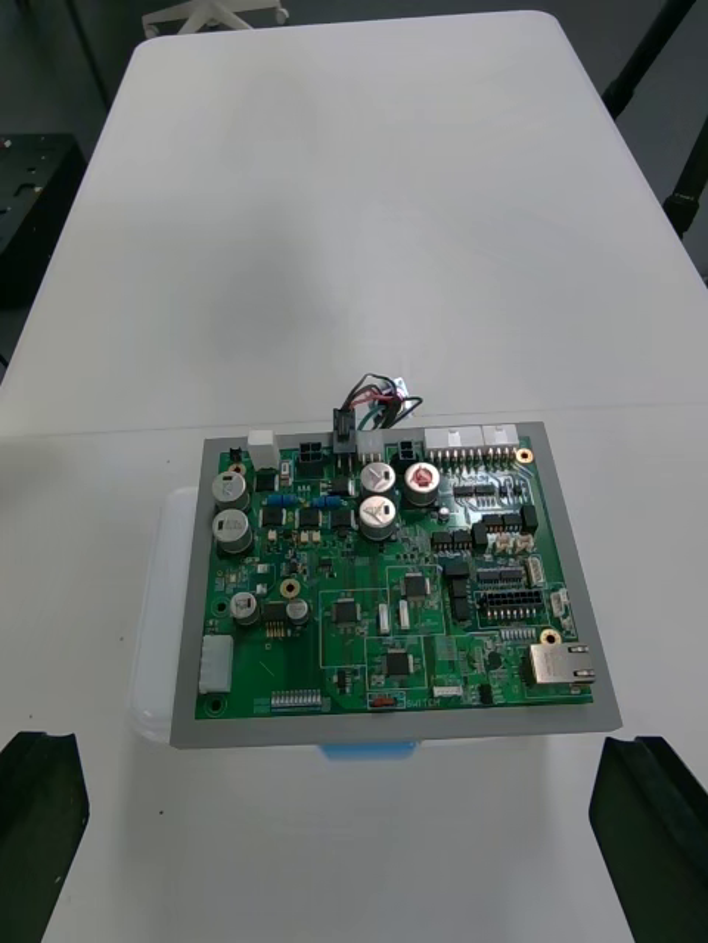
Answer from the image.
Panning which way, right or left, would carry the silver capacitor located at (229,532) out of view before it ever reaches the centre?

right

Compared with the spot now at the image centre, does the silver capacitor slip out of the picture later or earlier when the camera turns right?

earlier

